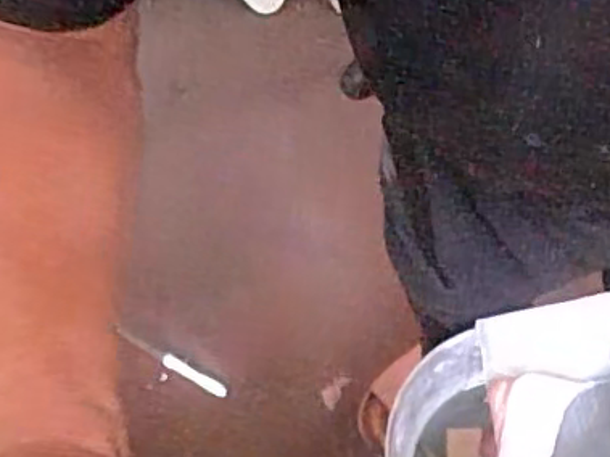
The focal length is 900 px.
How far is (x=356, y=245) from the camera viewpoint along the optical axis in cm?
137.7

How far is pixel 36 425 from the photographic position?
12.05 inches

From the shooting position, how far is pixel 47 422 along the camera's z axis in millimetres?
308

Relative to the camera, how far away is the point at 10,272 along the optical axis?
34.3cm

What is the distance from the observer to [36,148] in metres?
0.379

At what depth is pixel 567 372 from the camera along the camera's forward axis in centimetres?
31.7

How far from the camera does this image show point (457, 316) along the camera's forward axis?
39.76 inches

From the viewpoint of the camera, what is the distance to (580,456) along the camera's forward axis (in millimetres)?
299

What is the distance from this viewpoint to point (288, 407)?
130.3 cm

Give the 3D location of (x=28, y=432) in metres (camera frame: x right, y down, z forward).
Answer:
(-0.085, 0.065, 0.304)

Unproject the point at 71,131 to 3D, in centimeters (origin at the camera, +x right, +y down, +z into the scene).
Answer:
(-9.1, -3.9, 39.0)
